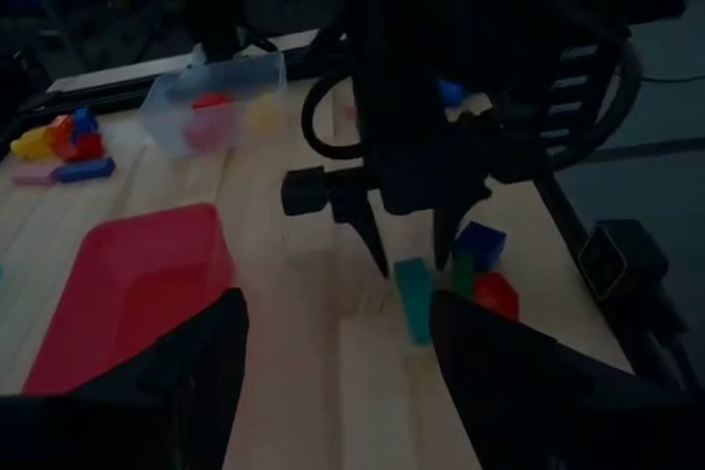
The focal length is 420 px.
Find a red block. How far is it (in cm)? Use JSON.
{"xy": [495, 294], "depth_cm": 30.3}
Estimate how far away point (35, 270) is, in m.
0.46
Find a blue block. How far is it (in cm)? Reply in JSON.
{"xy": [98, 169], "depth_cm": 56.3}
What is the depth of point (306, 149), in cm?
52.1
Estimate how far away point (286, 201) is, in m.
0.31
